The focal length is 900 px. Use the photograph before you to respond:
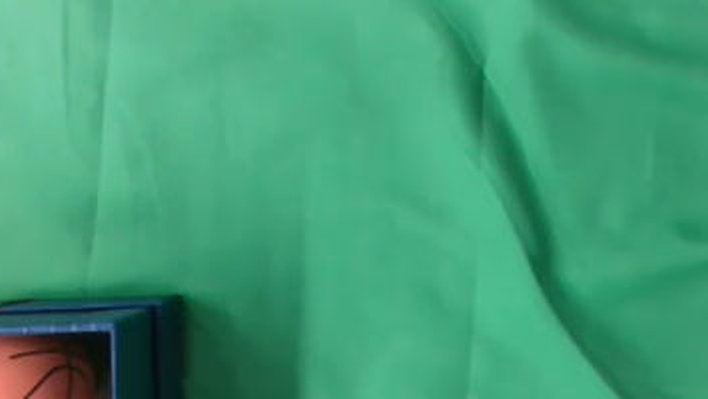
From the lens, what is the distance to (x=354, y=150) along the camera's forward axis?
0.426 metres

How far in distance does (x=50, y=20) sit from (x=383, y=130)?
16.3 cm

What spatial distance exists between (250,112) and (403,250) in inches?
3.82

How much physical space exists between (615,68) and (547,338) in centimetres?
13.1

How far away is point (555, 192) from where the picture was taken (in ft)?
1.371

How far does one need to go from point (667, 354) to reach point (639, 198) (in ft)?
0.244

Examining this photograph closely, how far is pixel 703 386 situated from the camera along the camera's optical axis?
413mm

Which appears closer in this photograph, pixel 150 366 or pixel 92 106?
pixel 150 366

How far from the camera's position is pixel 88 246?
0.436 m

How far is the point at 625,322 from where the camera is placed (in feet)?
1.363

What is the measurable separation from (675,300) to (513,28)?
14.9 cm

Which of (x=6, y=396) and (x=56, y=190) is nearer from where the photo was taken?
(x=6, y=396)

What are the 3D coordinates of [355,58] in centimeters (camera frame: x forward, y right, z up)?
(42.6, 0.1, 6.6)

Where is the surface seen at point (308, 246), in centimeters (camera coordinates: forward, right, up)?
(42.8, -2.1, -2.2)

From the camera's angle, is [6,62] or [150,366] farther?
[6,62]

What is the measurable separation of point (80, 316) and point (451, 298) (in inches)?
6.38

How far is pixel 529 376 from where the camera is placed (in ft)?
1.376

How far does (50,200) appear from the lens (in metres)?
0.437

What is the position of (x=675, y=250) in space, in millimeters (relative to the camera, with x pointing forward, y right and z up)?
(414, 151, -24)

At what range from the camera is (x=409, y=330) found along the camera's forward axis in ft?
1.391

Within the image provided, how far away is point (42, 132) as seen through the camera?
43.7cm
